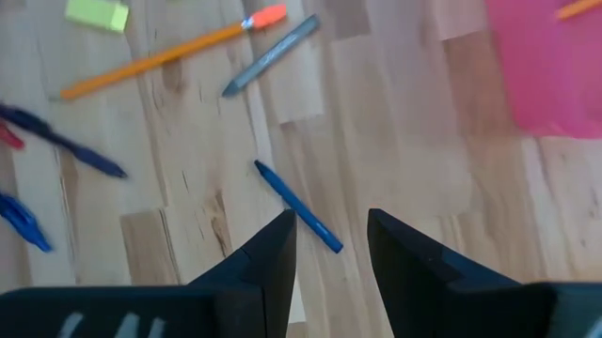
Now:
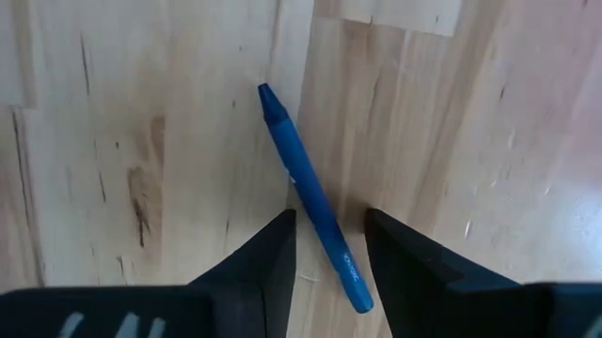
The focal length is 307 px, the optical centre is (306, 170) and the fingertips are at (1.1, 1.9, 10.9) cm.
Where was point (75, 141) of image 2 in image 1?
[186, 214]
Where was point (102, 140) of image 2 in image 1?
[197, 210]
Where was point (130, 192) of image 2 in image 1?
[213, 231]
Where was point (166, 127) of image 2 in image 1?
[222, 194]
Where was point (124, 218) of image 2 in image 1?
[213, 245]
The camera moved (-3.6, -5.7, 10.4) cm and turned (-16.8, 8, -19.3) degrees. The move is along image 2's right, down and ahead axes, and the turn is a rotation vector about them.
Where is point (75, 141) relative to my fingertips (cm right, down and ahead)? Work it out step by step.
In image 1: (186, 214)
Lens distortion: small
With the camera's turn undone = (186, 214) rotated by (16.8, -8, 19.3) degrees = (138, 71)
Parallax in y = 71 - 141 = -70 px
Pixels from centre = 71 - 170 = -99 px
Depth = (focal length × move down - pixels from centre × move ahead) / parallax = (307 × (-5.7) - (-99) × 10.4) / (-70) = (-1749.9 - (-1029.6)) / (-70) = -720.3 / (-70) = 10.3 cm
Right of the camera ≈ -7.9 cm
Down from the camera ≈ -1.0 cm
Offset = (right, down, depth) - fingertips = (-7.9, -1.0, 10.3) - (1.1, 1.9, 10.9) = (-9.0, -2.9, -0.6) cm
Would closing now pinch that exact spot? no
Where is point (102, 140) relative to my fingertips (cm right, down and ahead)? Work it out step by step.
In image 1: (197, 210)
Lens distortion: small
With the camera's turn undone = (197, 210) rotated by (16.8, -8, 19.3) degrees = (151, 71)
Parallax in y = 71 - 140 = -69 px
Pixels from centre = 71 - 170 = -99 px
Depth = (focal length × move down - pixels from centre × move ahead) / parallax = (307 × (-5.7) - (-99) × 10.4) / (-69) = (-1749.9 - (-1029.6)) / (-69) = -720.3 / (-69) = 10.4 cm
Right of the camera = (x - centre x) × depth / focal length = (102 - 306) × 10.4 / 307 = -6.9 cm
Down from the camera = (y - centre y) × depth / focal length = (140 - 170) × 10.4 / 307 = -1.0 cm
Offset = (right, down, depth) - fingertips = (-6.9, -1.0, 10.4) - (1.1, 1.9, 10.9) = (-8.0, -2.9, -0.5) cm
Would closing now pinch that exact spot? no
